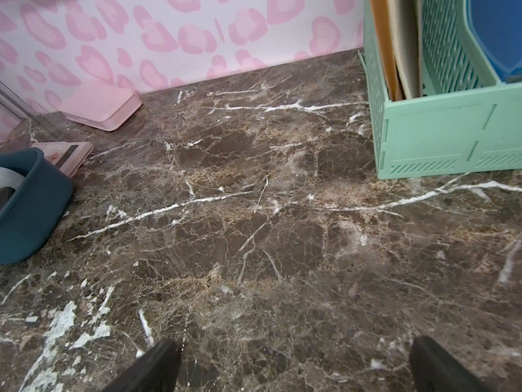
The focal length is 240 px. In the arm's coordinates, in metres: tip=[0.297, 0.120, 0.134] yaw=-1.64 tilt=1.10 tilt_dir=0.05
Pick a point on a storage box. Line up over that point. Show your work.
Storage box: pixel (25, 207)
Going straight down, the gripper lands at: (329, 377)
Error right in the picture: about -0.385 m
Error up in the picture: about 0.180 m
Picture right, in the arm's axes = (cos(yaw), sin(yaw)) = (cos(-1.64), sin(-1.64)) = (-0.069, -0.998)
Picture up, in the arm's axes = (-sin(yaw), cos(yaw)) = (0.998, -0.069)
Move = error right * picture right + error up * picture up = -0.385 * (-0.069, -0.998) + 0.180 * (0.998, -0.069) = (0.206, 0.372) m
New position = tip + move = (0.297, 0.120) + (0.206, 0.372) = (0.503, 0.492) m
Length of the move = sqrt(0.206^2 + 0.372^2) = 0.425 m
Lined up before the move (within 0.02 m)? 0.425 >= 0.02, so no
